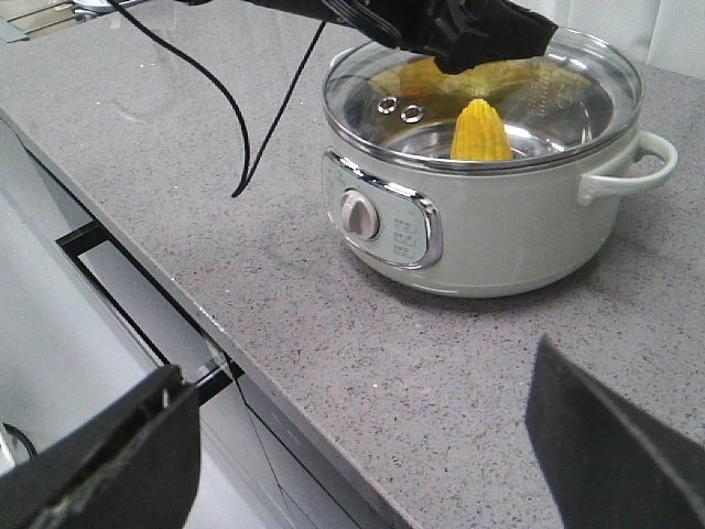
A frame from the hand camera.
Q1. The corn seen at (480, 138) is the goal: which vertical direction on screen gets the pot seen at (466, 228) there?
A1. up

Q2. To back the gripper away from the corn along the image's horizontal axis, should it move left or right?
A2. left

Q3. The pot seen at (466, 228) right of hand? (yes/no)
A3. yes

